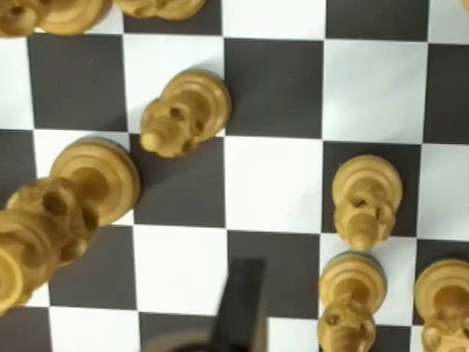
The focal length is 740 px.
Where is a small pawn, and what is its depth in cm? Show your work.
Position in the image: (184, 117)
Opposite edges: (161, 93), (207, 139)
Apparent size = sqrt((207 - 161)**2 + (139 - 93)**2) = 65 px
True size ~ 2.2 cm
Distance = focal length * true size / apparent size = 740 * 2.2 / 65 = 25.0 cm
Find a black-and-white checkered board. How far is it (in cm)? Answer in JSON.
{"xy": [350, 53], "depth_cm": 28.5}
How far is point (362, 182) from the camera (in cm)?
28.5
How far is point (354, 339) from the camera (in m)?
0.257
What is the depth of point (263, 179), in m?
0.302
